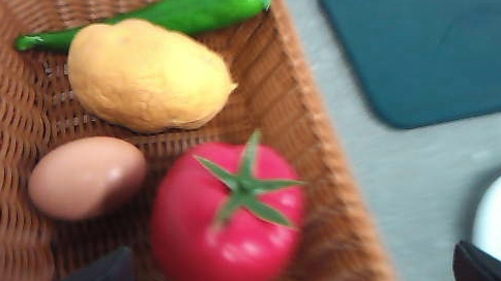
**Check which of the green pepper and the wicker basket is farther from the camera.**
the green pepper

**Estimate the egg's real width, not how big it looks in the image. A rough figure will do.**
4 centimeters

**Which is farther from the spot the photo was taken from, the dark tray or the egg?**
the dark tray

**Which one is closer up, the orange fruit or the red tomato?**
the red tomato

